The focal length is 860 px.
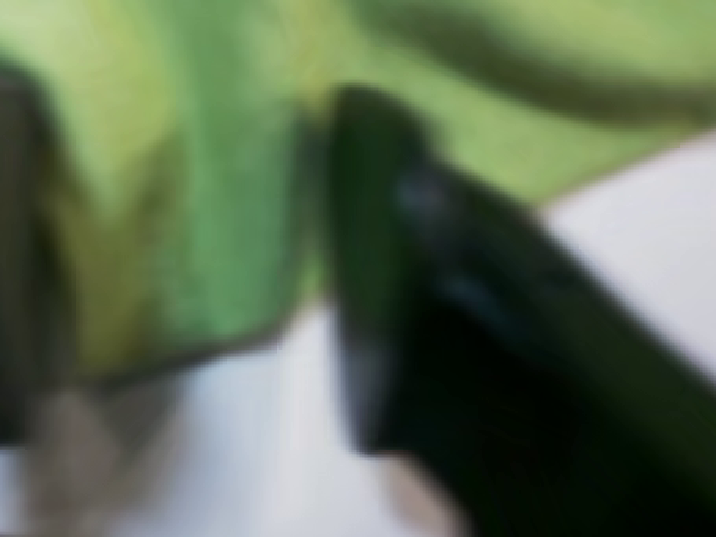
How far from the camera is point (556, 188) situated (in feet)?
0.382

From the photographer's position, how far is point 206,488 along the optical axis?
12.0cm

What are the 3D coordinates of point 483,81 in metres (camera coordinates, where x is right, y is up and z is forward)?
(0.015, 0.023, 0.110)

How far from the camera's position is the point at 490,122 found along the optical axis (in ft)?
0.366

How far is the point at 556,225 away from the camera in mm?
121

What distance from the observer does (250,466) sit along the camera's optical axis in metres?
0.121

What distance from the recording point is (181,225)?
0.101m

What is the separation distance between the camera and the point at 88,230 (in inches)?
3.72

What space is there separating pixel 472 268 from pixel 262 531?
59mm

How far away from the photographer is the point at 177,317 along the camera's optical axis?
0.335 feet

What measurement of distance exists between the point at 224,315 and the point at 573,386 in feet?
0.146

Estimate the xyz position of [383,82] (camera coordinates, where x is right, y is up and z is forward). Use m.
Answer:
(0.003, 0.023, 0.106)

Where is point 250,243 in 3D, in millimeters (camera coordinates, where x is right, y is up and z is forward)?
(-13, 3, 102)

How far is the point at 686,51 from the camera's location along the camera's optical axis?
114 mm
